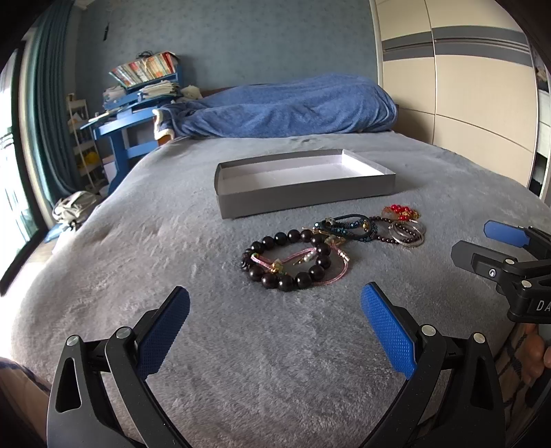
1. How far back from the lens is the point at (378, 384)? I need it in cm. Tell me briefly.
Looking through the camera, the point at (378, 384) is about 9.2 centimetres away.
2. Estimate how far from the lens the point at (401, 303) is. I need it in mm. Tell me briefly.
The point at (401, 303) sits 143 millimetres from the camera.
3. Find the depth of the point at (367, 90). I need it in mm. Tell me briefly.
The depth of the point at (367, 90) is 961 millimetres.
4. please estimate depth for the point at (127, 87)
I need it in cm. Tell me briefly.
Relative to the camera, the point at (127, 87) sits at a depth of 116.8 centimetres.
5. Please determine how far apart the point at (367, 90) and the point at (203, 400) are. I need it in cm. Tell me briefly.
The point at (203, 400) lies at a distance from the point at (367, 90) of about 138.1 centimetres.
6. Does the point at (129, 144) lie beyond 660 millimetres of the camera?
Yes.
